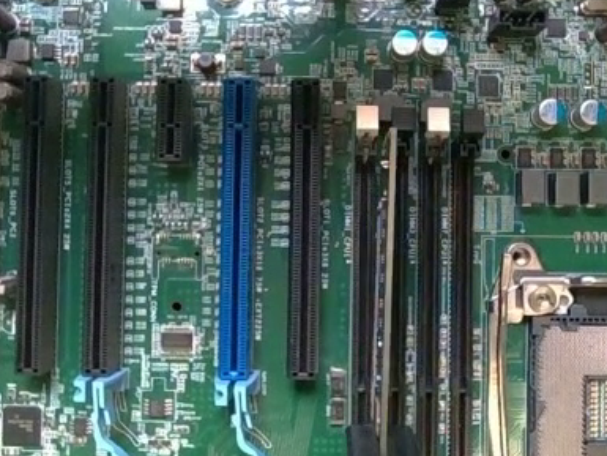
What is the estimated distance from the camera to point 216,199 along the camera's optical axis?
7.73 inches

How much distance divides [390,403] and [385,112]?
0.09 metres

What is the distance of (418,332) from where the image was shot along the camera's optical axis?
192mm

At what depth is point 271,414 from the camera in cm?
19.4

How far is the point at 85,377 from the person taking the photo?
0.19 m

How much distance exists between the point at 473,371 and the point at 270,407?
0.210ft

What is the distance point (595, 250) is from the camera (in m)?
0.19

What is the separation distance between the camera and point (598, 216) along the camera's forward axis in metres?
0.19

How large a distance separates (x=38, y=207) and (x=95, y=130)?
0.095 ft

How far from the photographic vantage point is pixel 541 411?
0.19 metres

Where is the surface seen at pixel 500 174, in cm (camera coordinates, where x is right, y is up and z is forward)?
(6.2, 1.7, 19.3)

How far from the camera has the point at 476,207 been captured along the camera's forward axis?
19.3 centimetres

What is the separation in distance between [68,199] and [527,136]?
0.15 m

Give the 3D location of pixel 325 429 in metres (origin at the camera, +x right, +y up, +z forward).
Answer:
(0.007, -0.063, 0.193)
